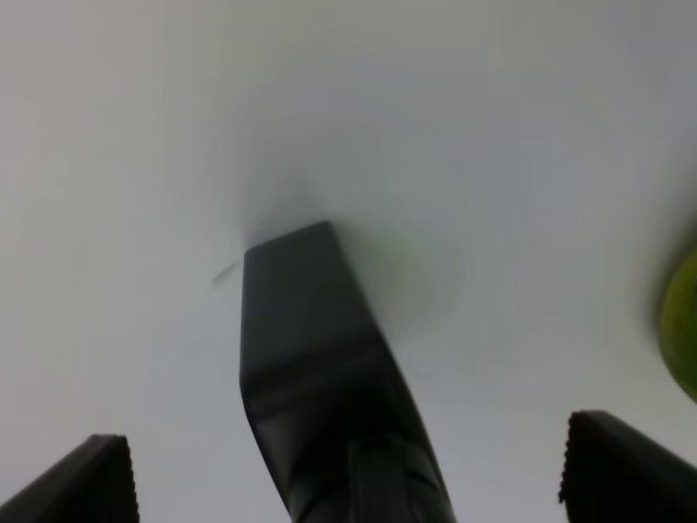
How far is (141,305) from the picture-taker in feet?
0.738

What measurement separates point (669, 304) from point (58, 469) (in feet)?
0.725

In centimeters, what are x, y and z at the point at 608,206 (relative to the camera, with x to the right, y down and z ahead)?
(9.1, -2.1, 23.9)

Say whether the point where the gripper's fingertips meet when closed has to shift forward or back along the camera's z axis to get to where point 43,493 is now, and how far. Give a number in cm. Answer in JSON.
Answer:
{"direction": "back", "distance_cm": 3.3}

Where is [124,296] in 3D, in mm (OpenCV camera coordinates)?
(-77, 11, 223)

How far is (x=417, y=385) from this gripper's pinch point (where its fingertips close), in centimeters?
13.2

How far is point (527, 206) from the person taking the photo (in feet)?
0.768

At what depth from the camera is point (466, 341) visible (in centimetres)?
25.0

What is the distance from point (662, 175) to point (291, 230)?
0.134 m

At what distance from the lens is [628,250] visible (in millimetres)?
247

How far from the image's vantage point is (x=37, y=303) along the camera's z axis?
0.219m

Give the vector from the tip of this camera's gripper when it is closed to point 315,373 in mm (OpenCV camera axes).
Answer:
(-11, -8, 10)

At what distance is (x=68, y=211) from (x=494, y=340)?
15.6 centimetres

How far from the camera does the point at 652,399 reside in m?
0.272

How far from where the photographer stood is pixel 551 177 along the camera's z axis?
0.231 m

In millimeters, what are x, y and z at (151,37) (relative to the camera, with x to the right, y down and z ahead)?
(-60, -67, 196)

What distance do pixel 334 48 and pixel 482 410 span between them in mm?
148

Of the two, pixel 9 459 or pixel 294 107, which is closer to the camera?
pixel 294 107

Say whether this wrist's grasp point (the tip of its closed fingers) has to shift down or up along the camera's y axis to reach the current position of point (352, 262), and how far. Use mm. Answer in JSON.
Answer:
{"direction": "up", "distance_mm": 31}

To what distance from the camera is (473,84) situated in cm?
21.6

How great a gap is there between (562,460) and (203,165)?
0.614 ft

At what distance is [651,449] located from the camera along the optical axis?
0.103 meters

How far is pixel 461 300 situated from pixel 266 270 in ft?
0.274

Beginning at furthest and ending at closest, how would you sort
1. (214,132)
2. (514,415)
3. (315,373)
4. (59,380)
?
(514,415) → (59,380) → (214,132) → (315,373)

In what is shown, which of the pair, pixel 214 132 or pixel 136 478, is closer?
pixel 136 478

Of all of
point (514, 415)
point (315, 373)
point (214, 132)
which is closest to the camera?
point (315, 373)

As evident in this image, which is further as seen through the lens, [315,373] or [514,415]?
[514,415]
